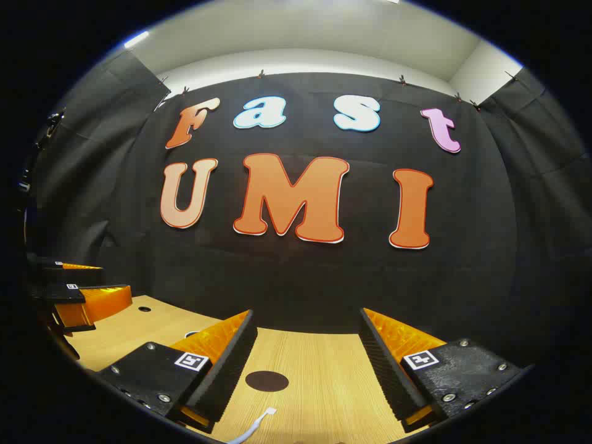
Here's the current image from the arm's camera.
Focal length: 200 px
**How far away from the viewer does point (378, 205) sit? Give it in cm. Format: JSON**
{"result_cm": 56.5}

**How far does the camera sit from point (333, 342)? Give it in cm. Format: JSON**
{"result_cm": 50.6}

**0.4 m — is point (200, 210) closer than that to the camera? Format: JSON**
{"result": false}

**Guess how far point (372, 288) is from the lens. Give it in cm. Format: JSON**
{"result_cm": 55.4}

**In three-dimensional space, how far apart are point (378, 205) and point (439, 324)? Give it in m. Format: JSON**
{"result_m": 0.571}

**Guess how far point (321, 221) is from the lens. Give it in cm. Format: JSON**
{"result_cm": 57.9}

